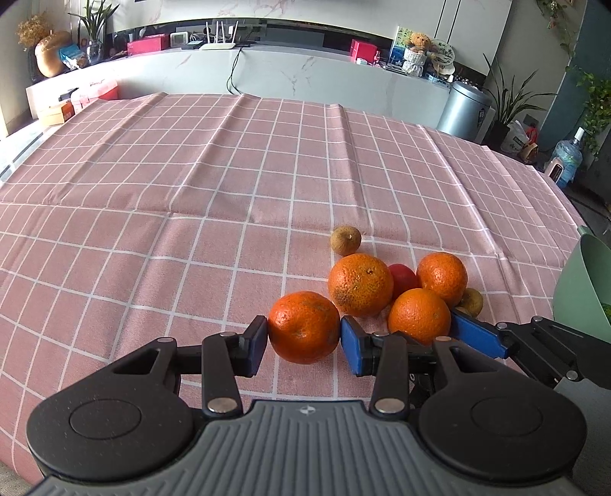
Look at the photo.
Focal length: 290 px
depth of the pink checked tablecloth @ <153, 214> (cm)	24.0
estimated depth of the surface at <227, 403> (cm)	6.2
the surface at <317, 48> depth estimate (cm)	143.1
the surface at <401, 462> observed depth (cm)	4.1
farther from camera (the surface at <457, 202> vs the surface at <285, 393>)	surface at <457, 202>
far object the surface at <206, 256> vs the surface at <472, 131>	surface at <472, 131>
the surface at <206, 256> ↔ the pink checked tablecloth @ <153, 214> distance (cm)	7.8
